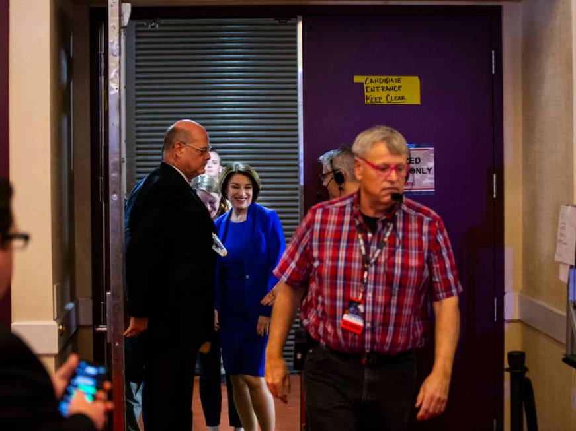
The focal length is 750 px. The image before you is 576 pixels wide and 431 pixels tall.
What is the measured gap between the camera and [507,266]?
4.36m

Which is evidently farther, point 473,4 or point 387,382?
point 473,4

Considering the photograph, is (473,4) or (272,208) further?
(272,208)

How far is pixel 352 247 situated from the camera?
2.71 meters

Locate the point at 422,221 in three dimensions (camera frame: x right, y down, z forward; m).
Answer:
(0.49, 0.02, 2.72)

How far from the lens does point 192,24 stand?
253 inches

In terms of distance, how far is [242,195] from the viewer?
177 inches

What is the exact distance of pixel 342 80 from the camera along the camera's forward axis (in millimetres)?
4289

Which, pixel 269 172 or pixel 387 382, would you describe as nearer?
pixel 387 382

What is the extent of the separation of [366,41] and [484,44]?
26.9 inches

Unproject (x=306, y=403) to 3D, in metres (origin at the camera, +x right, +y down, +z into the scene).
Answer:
(0.07, 0.71, 2.84)

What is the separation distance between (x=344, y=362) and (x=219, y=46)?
4383mm

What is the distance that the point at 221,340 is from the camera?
446 cm

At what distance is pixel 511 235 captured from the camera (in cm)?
436

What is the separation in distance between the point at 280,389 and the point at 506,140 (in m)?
2.31

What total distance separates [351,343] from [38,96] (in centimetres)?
198

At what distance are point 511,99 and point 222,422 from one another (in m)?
2.88

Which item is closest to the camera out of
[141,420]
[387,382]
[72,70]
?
[387,382]

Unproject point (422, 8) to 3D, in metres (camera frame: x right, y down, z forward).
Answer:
(0.77, -1.18, 4.30)

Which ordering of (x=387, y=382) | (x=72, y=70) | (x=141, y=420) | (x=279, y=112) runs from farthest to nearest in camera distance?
(x=279, y=112)
(x=141, y=420)
(x=72, y=70)
(x=387, y=382)

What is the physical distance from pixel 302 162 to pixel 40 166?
57.1 inches

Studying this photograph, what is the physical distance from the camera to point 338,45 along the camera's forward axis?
14.0ft

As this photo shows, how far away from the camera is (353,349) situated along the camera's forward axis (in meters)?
2.68
